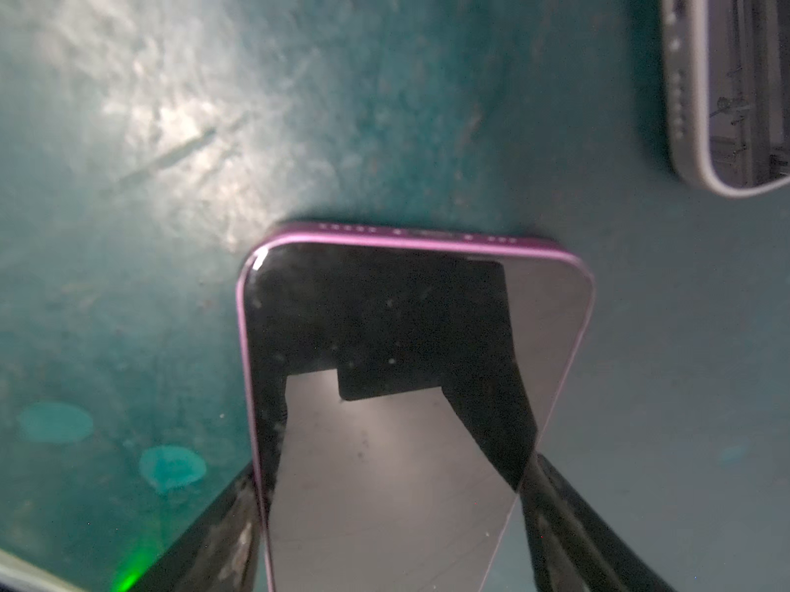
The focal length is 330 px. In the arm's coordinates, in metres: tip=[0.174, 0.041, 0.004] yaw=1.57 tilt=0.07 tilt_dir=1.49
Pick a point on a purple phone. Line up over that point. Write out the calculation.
Purple phone: pixel (412, 336)
Going straight down, the gripper lands at: (387, 478)
Offset right in the picture ≈ 0.005 m
Offset up in the picture ≈ 0.048 m
Picture right, in the arm's axes = (cos(yaw), sin(yaw)) = (cos(1.57), sin(1.57)) = (0.001, 1.000)
Picture up, in the arm's axes = (-sin(yaw), cos(yaw)) = (-1.000, 0.001)
Move = offset right × picture right + offset up × picture up = 0.005 × (0.001, 1.000) + 0.048 × (-1.000, 0.001) = (-0.048, 0.005) m
Goal = tip + move = (0.174, 0.041) + (-0.048, 0.005) = (0.126, 0.046) m
Length of the move = √((-0.048)² + 0.005²) = 0.048 m
Already lined up (within 0.02 m)? 0.048 ≥ 0.02, so no
